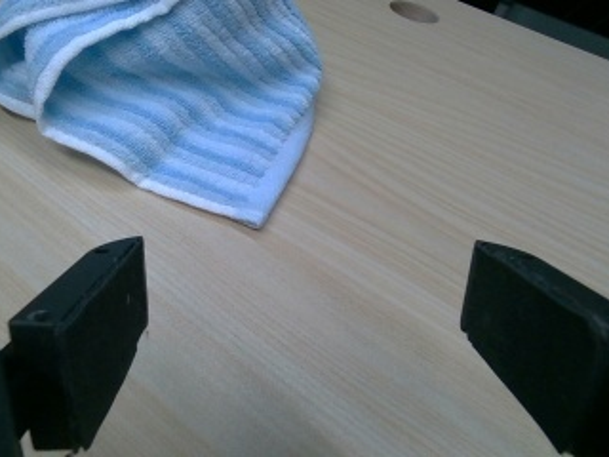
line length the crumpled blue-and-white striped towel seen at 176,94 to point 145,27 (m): 0.034
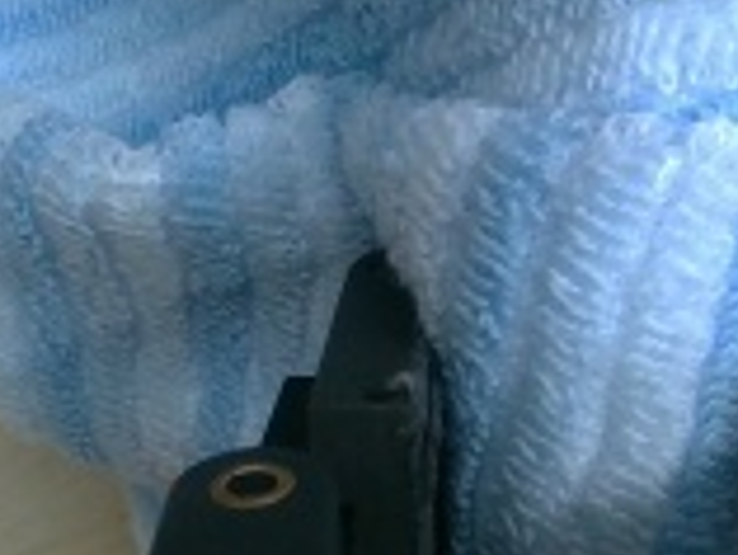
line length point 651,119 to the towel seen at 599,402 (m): 0.022
